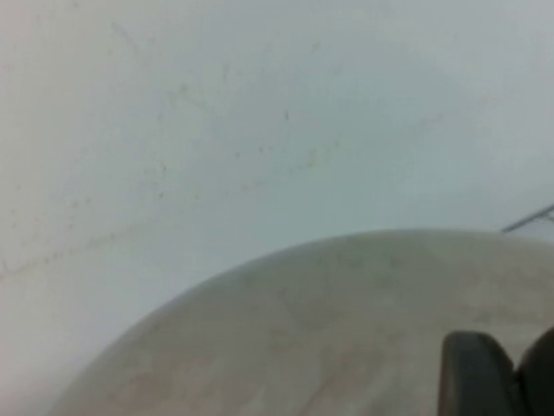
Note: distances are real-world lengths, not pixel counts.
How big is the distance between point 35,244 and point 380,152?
0.185m

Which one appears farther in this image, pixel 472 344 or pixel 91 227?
pixel 91 227

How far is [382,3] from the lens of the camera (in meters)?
0.386

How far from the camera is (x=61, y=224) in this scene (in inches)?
13.68

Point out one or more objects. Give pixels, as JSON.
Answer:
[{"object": "dome", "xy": [285, 369]}]

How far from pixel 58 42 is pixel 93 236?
90 millimetres

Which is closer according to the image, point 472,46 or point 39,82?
point 39,82

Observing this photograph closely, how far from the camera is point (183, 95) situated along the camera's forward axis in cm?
35.0

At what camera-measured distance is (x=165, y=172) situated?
364 millimetres

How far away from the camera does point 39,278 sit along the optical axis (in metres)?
0.354

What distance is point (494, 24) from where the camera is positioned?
0.435m

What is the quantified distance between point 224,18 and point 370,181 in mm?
138

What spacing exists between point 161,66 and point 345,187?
134 mm

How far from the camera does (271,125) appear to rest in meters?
0.384

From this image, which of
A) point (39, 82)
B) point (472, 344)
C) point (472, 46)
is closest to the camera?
point (472, 344)

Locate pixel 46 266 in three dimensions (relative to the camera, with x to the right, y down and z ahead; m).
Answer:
(-0.099, 0.025, 0.353)

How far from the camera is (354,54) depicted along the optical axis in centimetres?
39.1

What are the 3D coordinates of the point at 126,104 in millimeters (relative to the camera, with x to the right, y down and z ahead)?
(-62, -43, 337)
